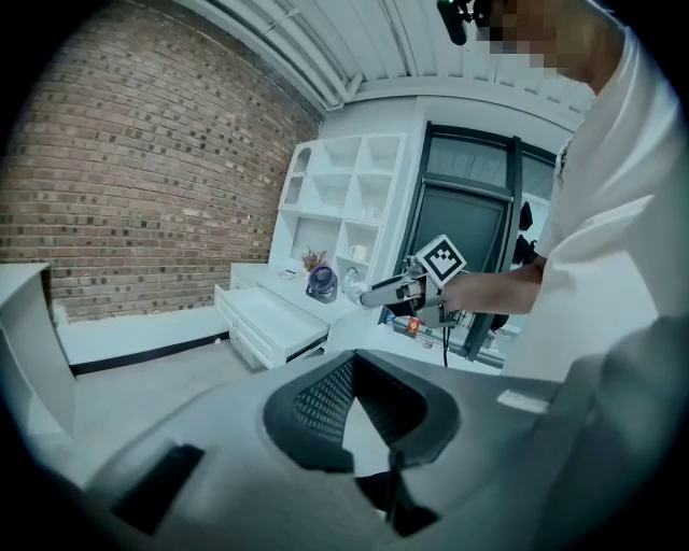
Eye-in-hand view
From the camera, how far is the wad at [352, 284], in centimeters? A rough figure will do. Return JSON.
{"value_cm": 30}

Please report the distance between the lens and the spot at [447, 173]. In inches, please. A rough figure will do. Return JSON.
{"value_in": 53}

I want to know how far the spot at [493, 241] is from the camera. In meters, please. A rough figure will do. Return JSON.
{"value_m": 1.18}

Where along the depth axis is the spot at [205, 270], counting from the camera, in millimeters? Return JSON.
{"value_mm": 1062}

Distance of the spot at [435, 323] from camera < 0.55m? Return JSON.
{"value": true}

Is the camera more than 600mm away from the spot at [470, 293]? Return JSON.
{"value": false}

